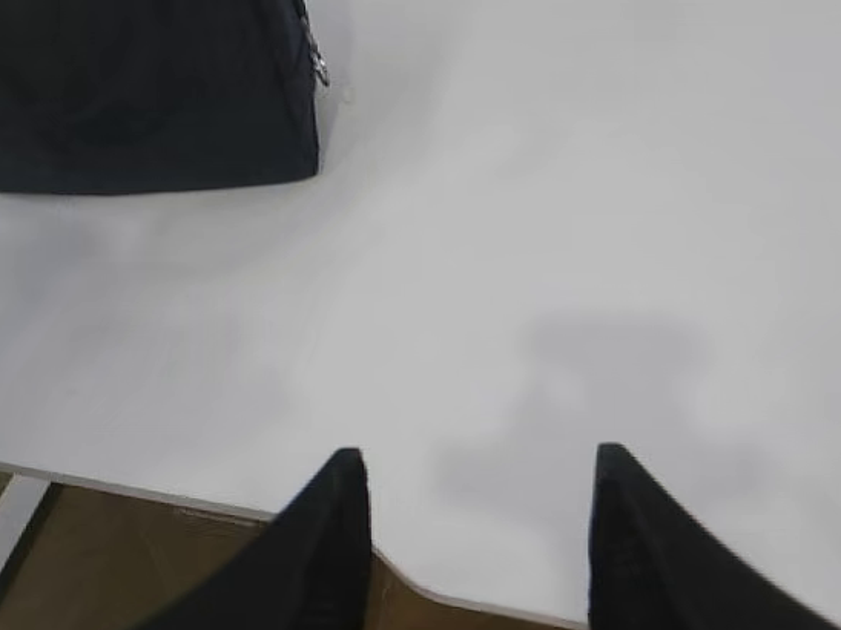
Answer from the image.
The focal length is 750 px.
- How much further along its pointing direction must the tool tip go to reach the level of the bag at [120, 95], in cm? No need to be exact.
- About 38 centimetres.
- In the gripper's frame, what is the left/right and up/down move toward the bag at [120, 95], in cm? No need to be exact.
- Left 21 centimetres, up 2 centimetres.
